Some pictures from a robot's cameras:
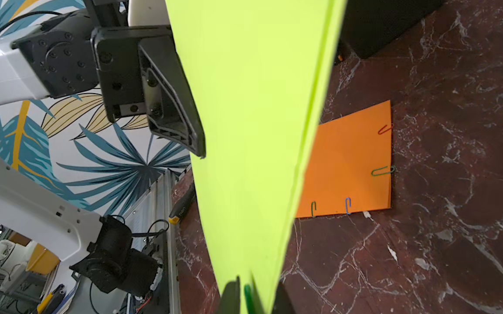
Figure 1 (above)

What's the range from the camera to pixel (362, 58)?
481 millimetres
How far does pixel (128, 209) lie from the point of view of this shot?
853 millimetres
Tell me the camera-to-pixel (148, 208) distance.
762 millimetres
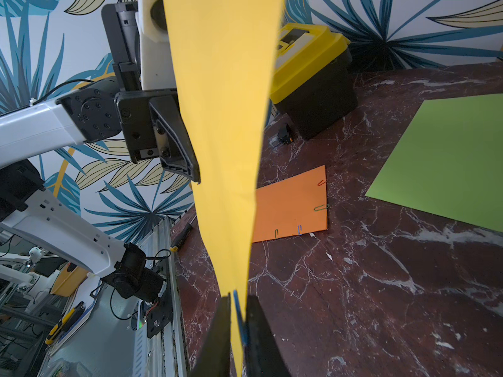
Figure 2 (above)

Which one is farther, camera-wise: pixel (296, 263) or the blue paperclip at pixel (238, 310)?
pixel (296, 263)
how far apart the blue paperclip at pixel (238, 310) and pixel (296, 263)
305 millimetres
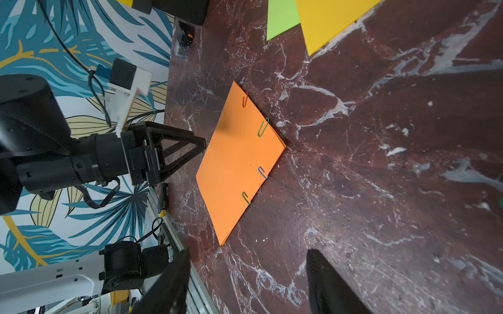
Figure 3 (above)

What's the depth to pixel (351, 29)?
173 millimetres
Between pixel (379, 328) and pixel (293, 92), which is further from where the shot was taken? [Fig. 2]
pixel (293, 92)
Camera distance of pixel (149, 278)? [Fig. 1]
533 millimetres
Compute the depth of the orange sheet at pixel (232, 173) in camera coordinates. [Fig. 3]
313 millimetres
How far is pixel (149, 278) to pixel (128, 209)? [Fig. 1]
368 millimetres
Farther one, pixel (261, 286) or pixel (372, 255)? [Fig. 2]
pixel (261, 286)
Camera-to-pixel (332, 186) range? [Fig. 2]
422 millimetres
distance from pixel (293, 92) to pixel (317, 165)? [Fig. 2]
157 millimetres
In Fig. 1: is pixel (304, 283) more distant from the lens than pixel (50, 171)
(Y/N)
N
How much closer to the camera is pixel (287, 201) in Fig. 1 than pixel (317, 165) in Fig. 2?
419 millimetres
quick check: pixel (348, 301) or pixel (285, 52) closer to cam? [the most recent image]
pixel (348, 301)
